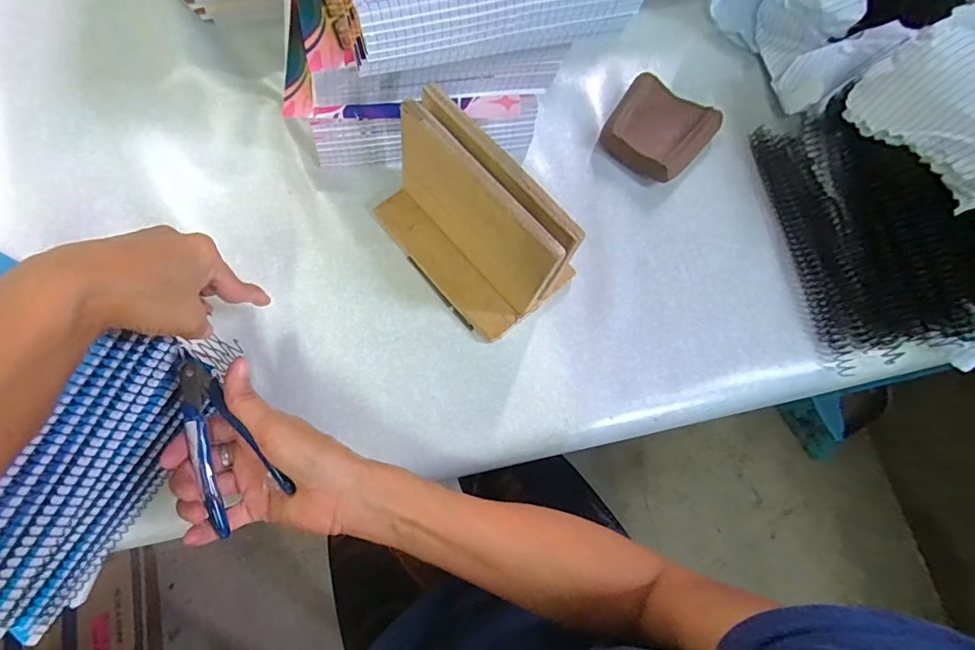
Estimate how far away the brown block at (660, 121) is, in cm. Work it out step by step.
Opposite edges: (682, 98), (631, 172)
Physical span ≈ 8.4 cm
Apparent span = √((682 − 631)² + (172 − 98)²) = 90 px
Focal length ≈ 480 px
Depth = focal length × physical span / apparent span = 480 × 8.4 / 90 = 44.8 cm
